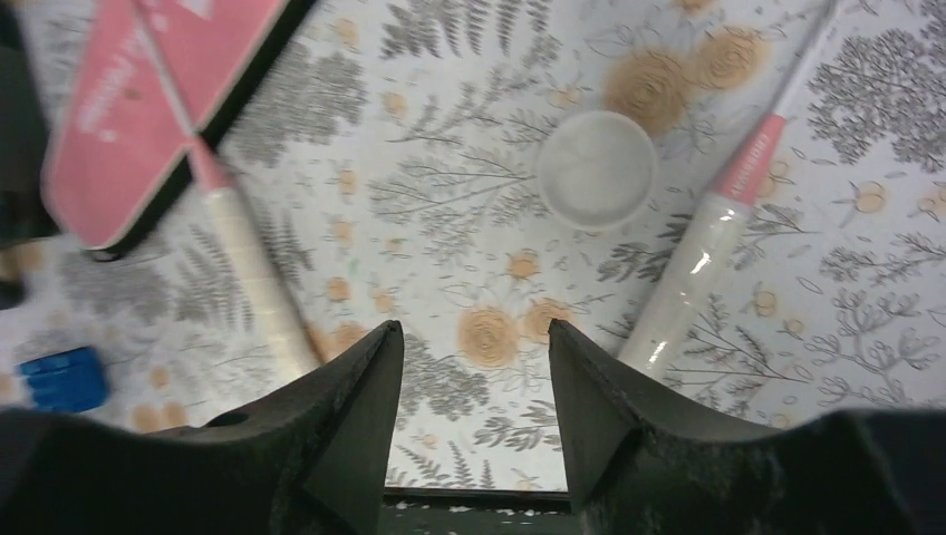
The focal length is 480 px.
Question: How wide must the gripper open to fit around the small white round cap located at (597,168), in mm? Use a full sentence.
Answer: The true width of the small white round cap located at (597,168) is 66 mm.

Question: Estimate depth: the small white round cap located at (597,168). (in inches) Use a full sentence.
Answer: The estimated depth of the small white round cap located at (597,168) from the camera is 10.8 in.

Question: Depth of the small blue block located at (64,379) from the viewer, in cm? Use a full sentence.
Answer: The small blue block located at (64,379) appears at a camera distance of 43.3 cm.

